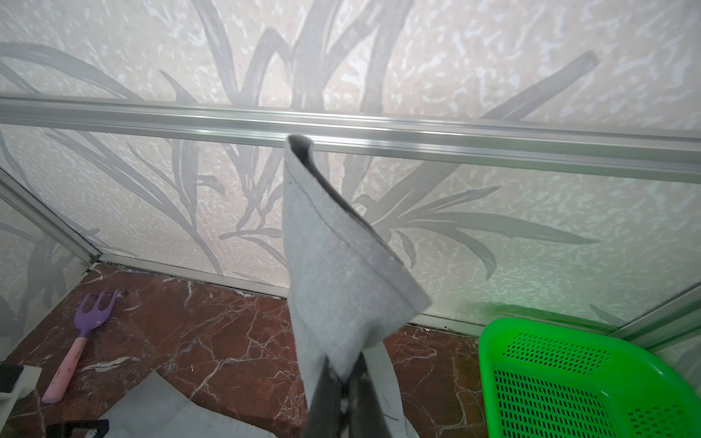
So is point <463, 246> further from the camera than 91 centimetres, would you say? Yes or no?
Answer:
No.
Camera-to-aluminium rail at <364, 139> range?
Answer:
Close to 25.8 centimetres.
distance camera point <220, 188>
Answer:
Estimated at 41.1 centimetres.
